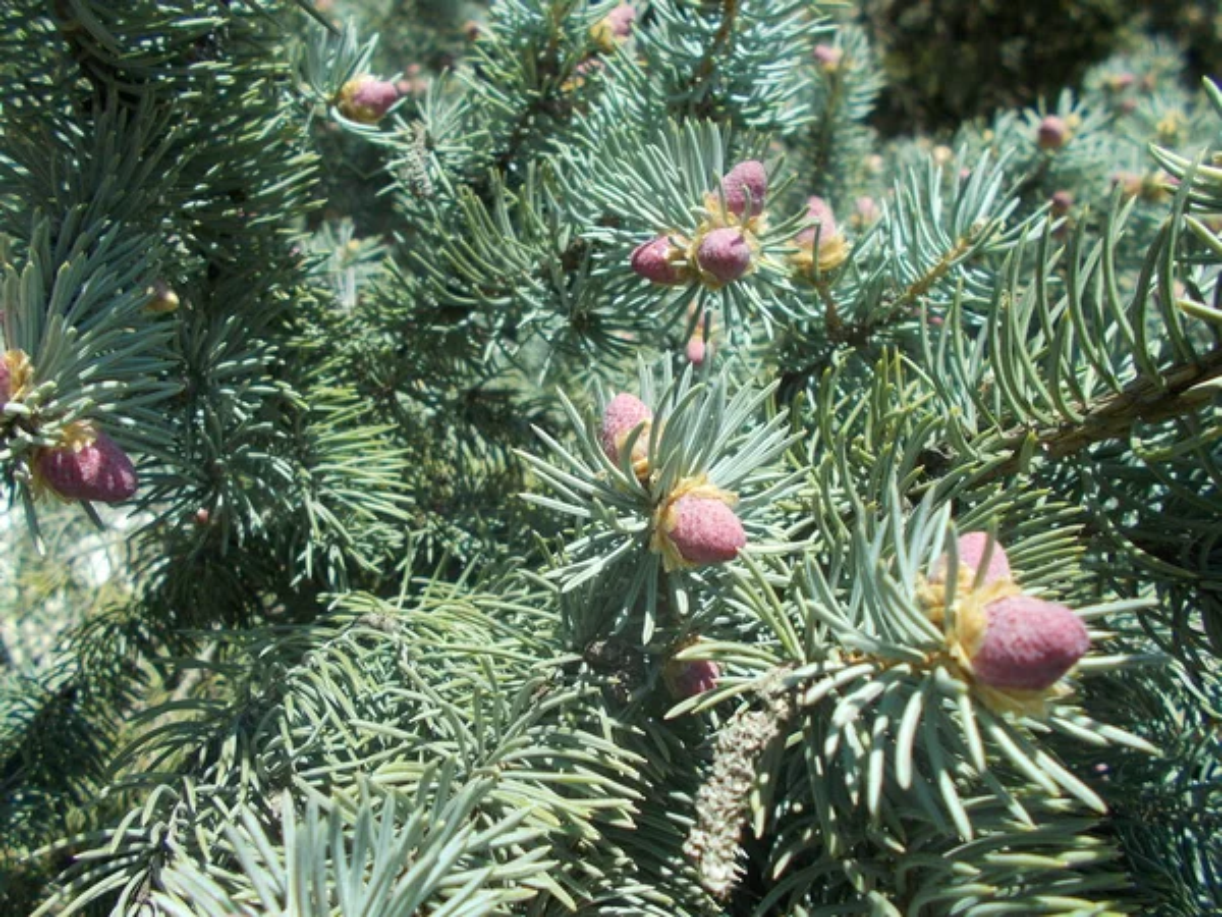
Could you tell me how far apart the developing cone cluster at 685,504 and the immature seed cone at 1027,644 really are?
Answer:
54 mm.
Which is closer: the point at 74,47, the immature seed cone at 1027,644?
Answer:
The immature seed cone at 1027,644.
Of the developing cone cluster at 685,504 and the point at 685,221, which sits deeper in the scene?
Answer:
The point at 685,221.
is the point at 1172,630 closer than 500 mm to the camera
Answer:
Yes.
